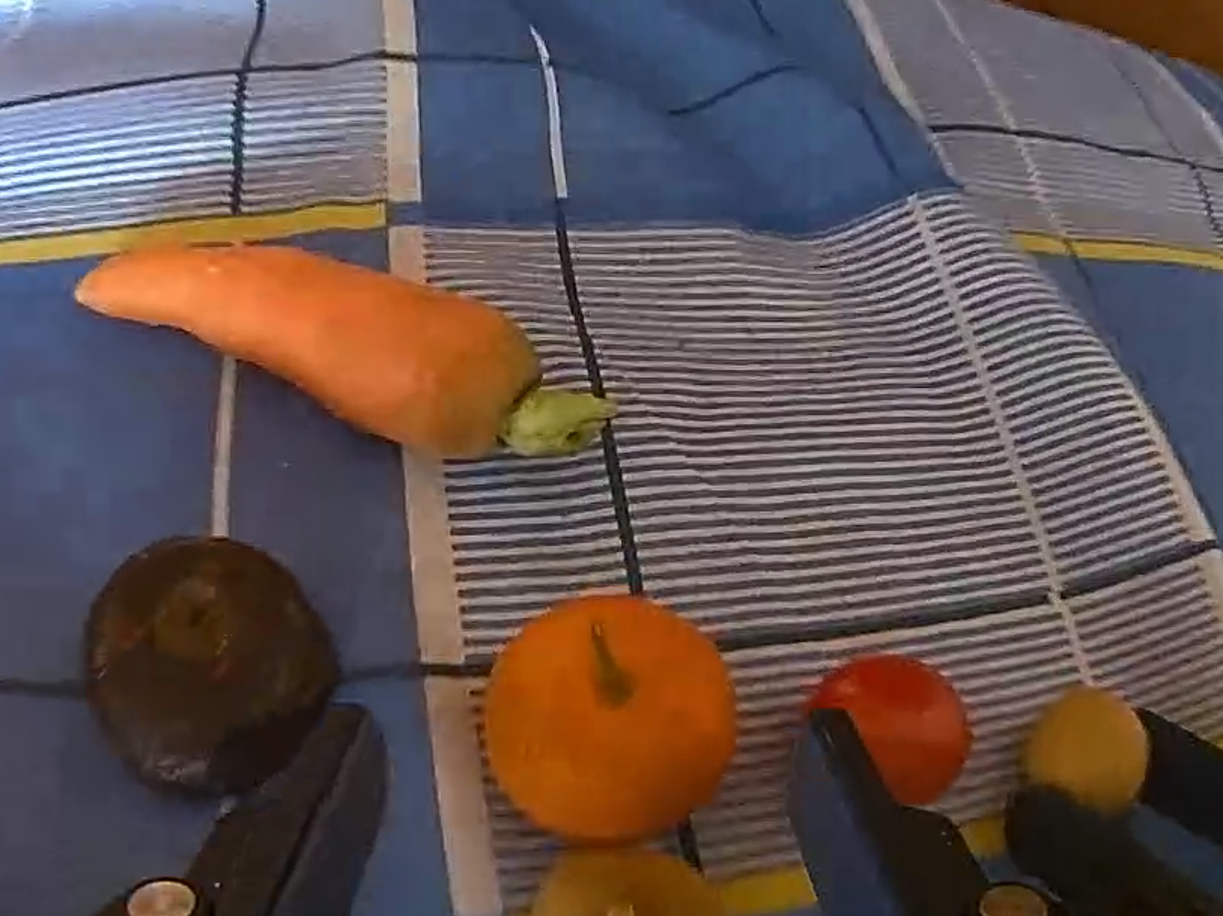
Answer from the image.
**If the robot picked up the dark round fruit at (209,664) and carried it over to the blue checked cloth at (743,367), would it move up or down in the image?**
up

**With respect to the carrot at (330,345), what is the relative position of the dark round fruit at (209,664) along the camera's left/right, up/down and forward/back axes? (Unit: cm)**
0.9 left / 5.3 down / 3.6 back

**Toward which side of the image, left or right, must the red tomato at (894,721) move to be horizontally centred?**
left

**To get to the dark round fruit at (209,664), which way along the depth axis does the blue checked cloth at (743,367) move, closer to the camera or farther from it?**
closer

**Answer right or left: where is the dark round fruit at (209,664) relative to the blue checked cloth at (743,367) in the photo?**
left

**Is the width of the carrot shorter than 5cm? (Y/N)**
Y

**If the red tomato at (894,721) were slid to the blue checked cloth at (743,367), which way would it move in the image, down or up?**
up

